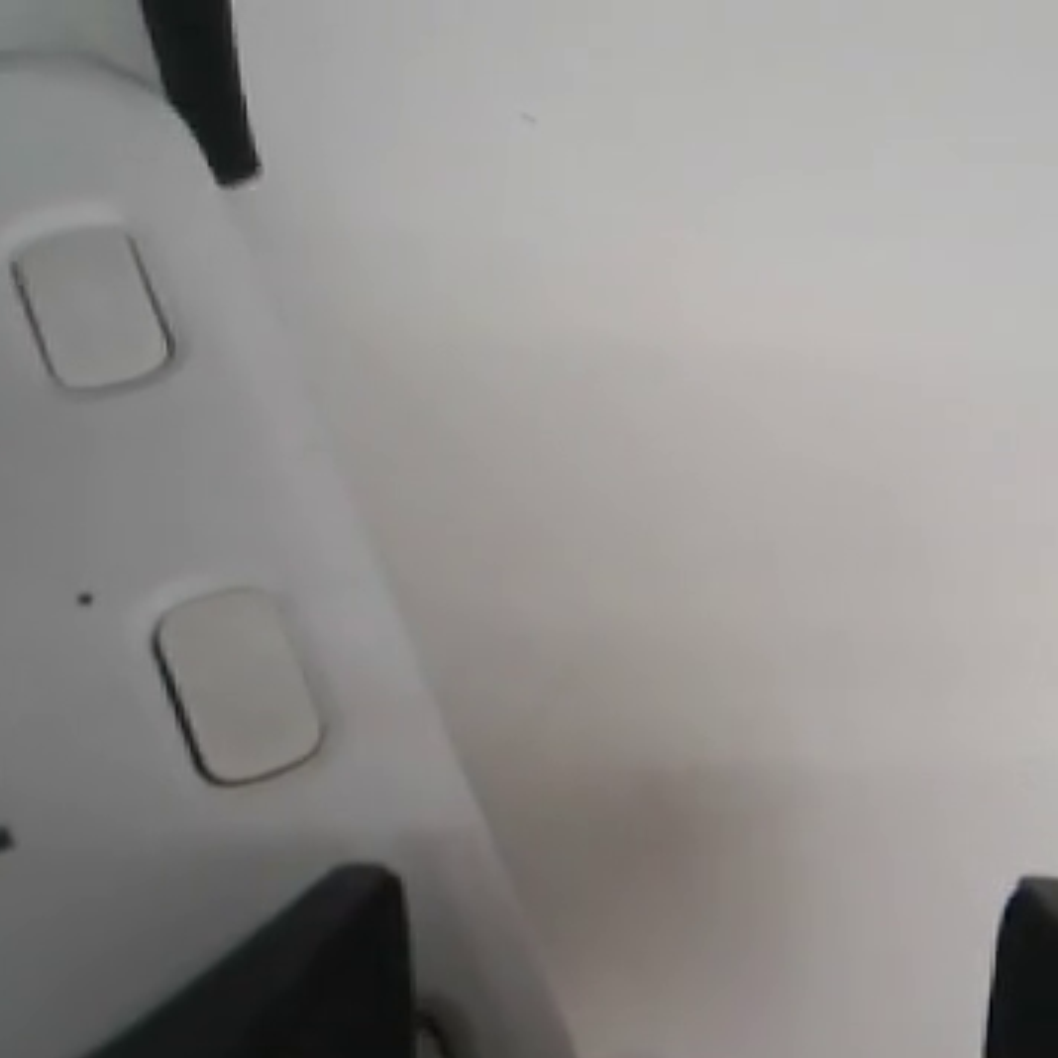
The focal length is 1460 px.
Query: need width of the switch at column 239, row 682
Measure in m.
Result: 0.010 m
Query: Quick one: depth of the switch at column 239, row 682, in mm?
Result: The switch at column 239, row 682 sits about 123 mm away.
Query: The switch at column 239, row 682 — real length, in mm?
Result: Roughly 17 mm.
